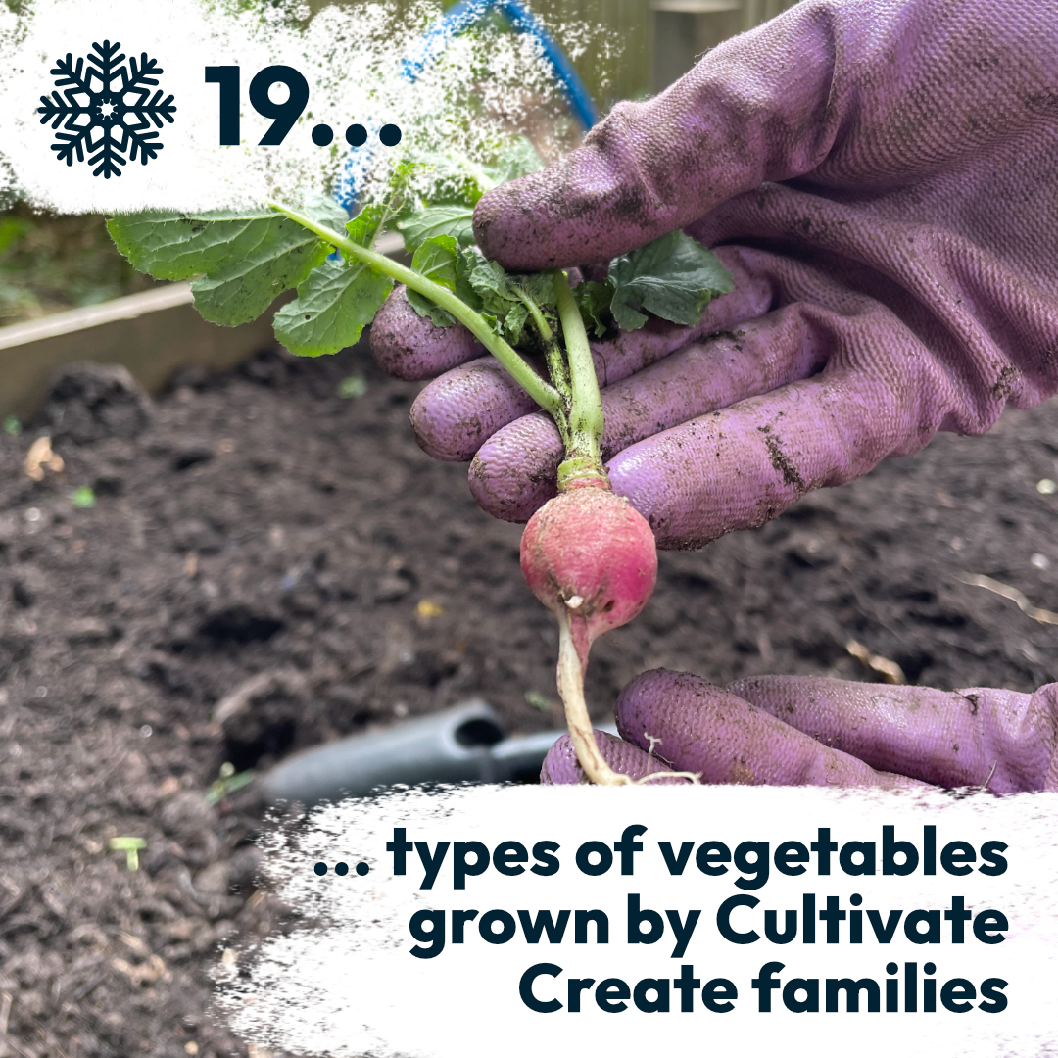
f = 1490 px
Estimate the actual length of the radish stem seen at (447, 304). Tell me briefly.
My estimate is 77 mm.
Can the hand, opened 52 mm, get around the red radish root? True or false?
true
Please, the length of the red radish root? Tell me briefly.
around 57 mm
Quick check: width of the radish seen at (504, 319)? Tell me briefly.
82 mm or so.
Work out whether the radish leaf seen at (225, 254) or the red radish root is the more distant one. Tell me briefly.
It would be the radish leaf.
